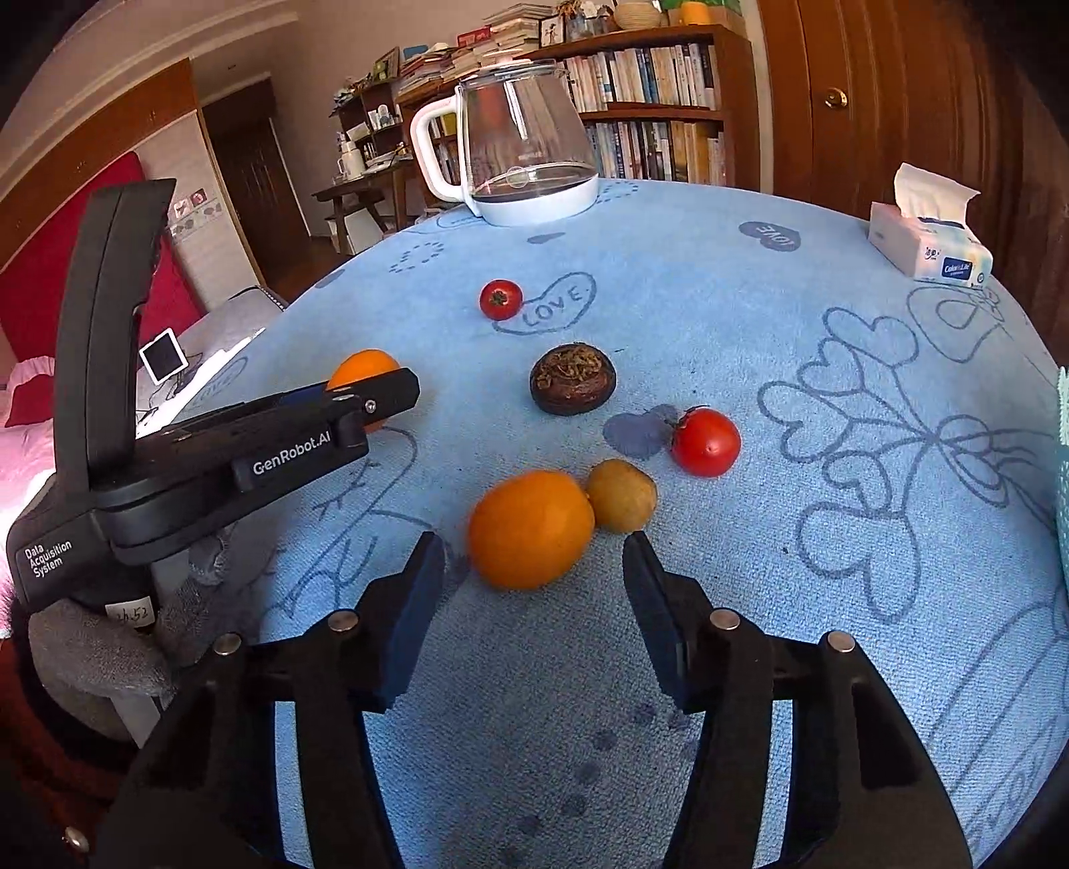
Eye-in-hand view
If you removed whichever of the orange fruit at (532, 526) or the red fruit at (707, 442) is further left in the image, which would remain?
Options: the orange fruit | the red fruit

the red fruit

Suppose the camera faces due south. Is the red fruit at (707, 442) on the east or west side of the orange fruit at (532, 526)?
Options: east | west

west

